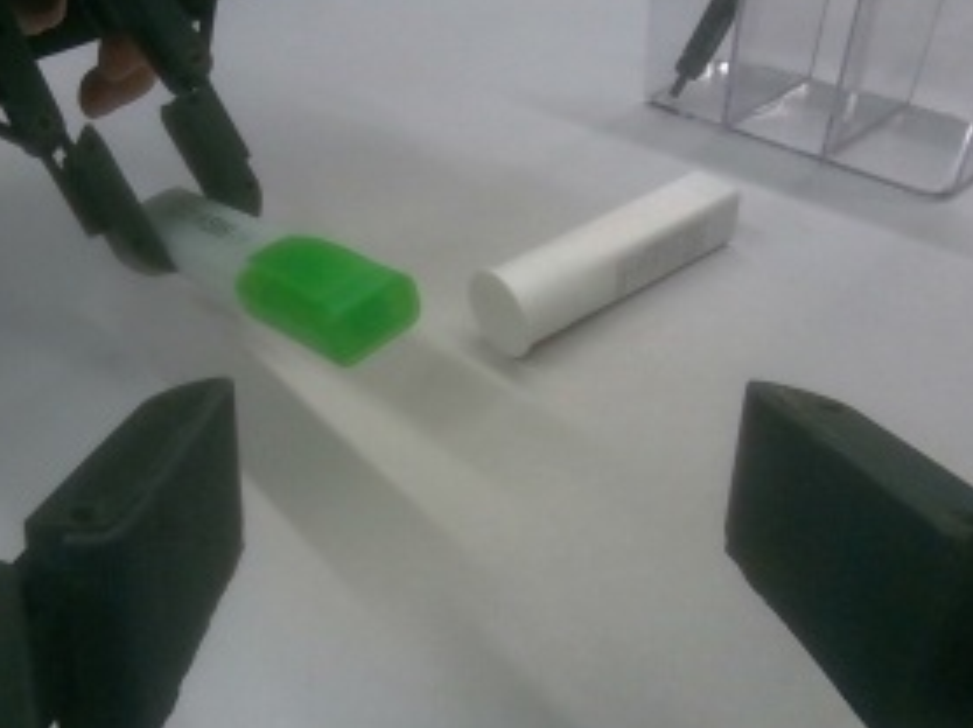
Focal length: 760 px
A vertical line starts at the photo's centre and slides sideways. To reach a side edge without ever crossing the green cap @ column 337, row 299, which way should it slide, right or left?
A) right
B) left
A) right
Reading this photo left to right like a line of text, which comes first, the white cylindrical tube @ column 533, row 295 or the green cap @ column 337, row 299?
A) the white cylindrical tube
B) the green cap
B) the green cap
